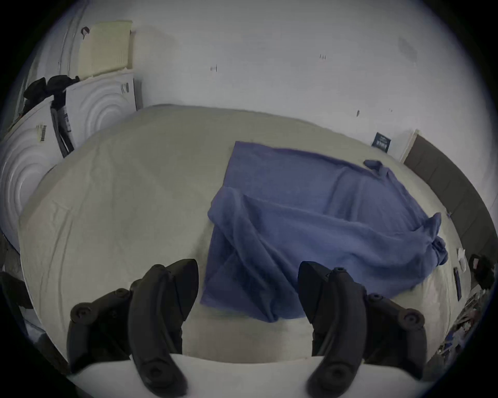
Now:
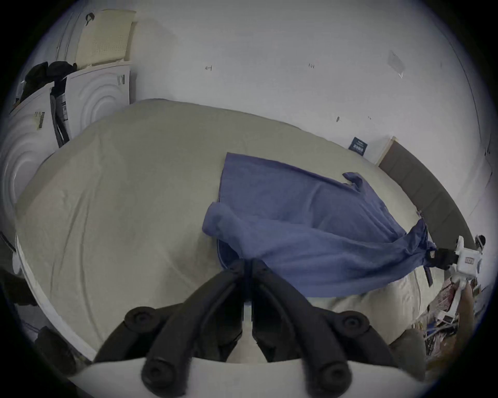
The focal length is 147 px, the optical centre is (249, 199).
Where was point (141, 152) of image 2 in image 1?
[131, 160]
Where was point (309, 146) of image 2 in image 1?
[330, 143]
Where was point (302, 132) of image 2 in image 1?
[320, 129]
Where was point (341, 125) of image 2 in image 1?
[362, 120]
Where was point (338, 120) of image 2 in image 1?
[359, 114]
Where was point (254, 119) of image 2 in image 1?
[267, 117]
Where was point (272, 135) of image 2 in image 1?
[288, 132]
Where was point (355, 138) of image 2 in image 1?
[377, 134]
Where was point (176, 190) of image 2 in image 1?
[157, 206]
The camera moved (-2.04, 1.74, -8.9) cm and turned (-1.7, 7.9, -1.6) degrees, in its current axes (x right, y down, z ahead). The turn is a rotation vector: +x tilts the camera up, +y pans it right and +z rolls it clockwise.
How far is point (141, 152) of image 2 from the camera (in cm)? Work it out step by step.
In image 1: (131, 160)
Lens distortion: too large to triangulate
Depth ≈ 31.2 cm
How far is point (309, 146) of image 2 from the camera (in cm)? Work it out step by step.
In image 1: (330, 143)
Lens distortion: too large to triangulate
Depth ≈ 65.3 cm
